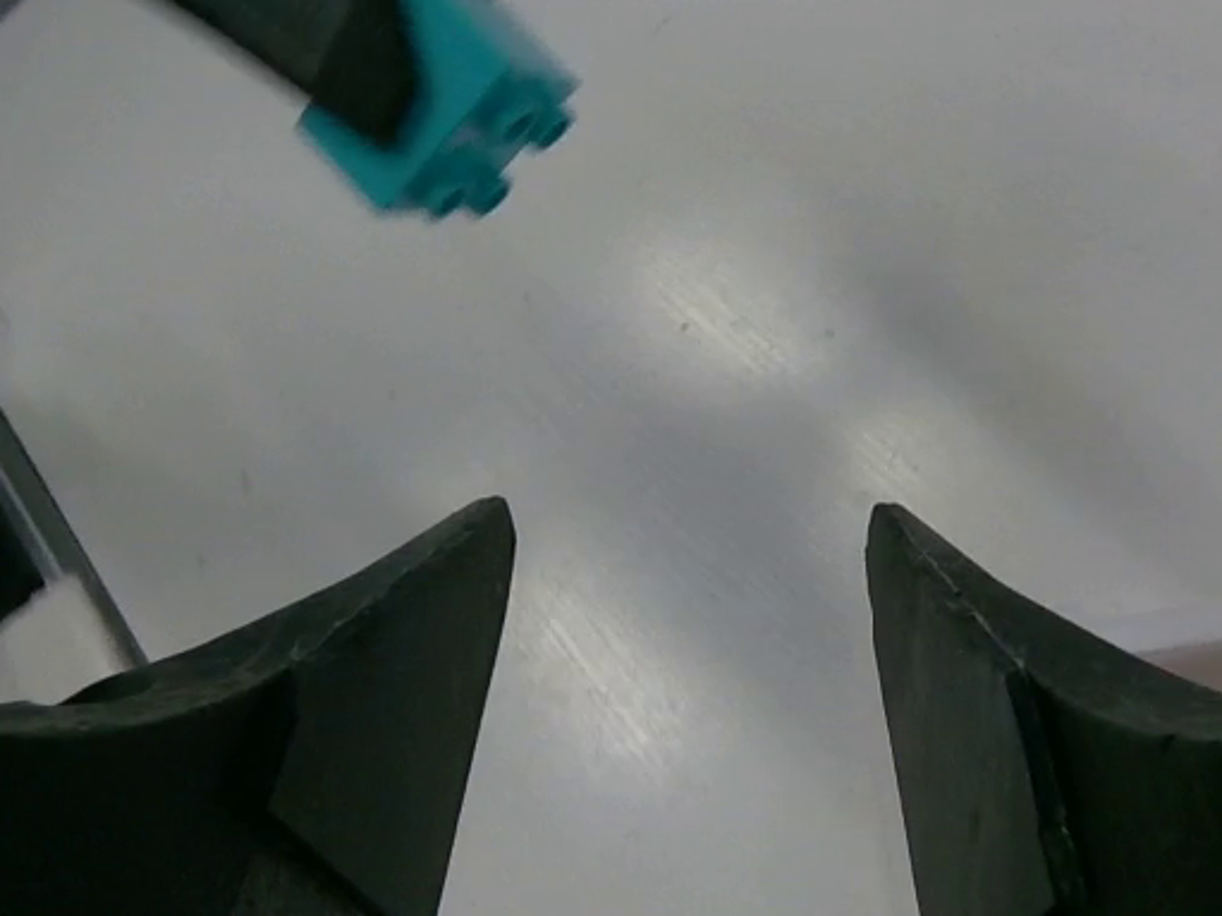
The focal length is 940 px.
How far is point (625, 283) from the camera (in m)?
0.42
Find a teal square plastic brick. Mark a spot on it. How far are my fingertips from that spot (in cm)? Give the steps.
Where the fingertips would meet: at (686, 521), depth: about 14.9 cm
Teal square plastic brick: at (496, 92), depth: about 14.0 cm
Forward = object depth - fingertip depth = 14.0 - 14.9 = -0.9 cm
Right of the fingertips: about -2.8 cm
Down from the fingertips: about -6.5 cm
Total distance = sqrt(forward^2 + right^2 + down^2) = sqrt((-0.9)^2 + (-2.8)^2 + (-6.5)^2) = 7.1 cm
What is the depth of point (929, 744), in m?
0.10
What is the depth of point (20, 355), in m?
0.50
